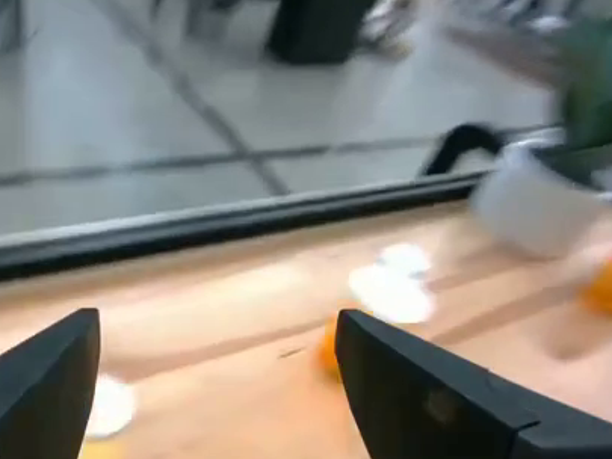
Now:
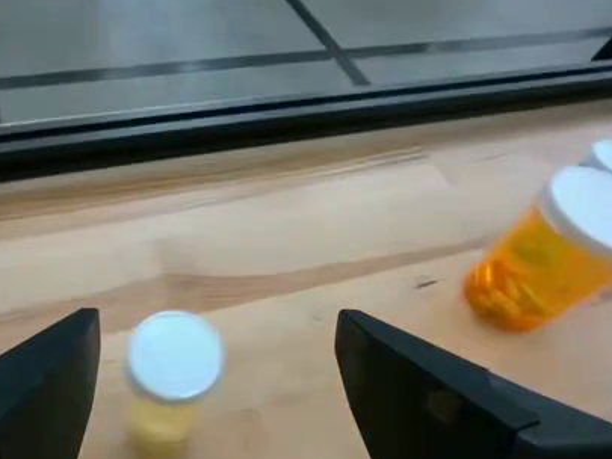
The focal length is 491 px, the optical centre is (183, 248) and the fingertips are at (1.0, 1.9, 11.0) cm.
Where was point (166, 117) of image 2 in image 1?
[98, 234]
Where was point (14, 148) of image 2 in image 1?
out of view
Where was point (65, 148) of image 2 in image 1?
[16, 263]
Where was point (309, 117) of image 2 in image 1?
[206, 230]
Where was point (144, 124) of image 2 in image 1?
[80, 241]
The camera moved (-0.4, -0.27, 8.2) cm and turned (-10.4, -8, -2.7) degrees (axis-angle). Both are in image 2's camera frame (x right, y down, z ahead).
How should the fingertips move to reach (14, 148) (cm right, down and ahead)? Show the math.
In image 1: out of view, so can't triangulate
Depth by eye ≈ 25.1 cm
Right of the camera = (x − centre x) × depth ÷ focal length = (14 − 183) × 25.1 ÷ 491 = -8.6 cm
Down from the camera = (y − centre y) × depth ÷ focal length = (148 − 248) × 25.1 ÷ 491 = -5.1 cm
From the fingertips = (right, down, depth) − fingertips = (-8.6, -5.1, 25.1) − (1.0, 1.9, 11.0) = (-9.6, -7.0, 14.1) cm
If I closed now, would that point be between the fingertips? no
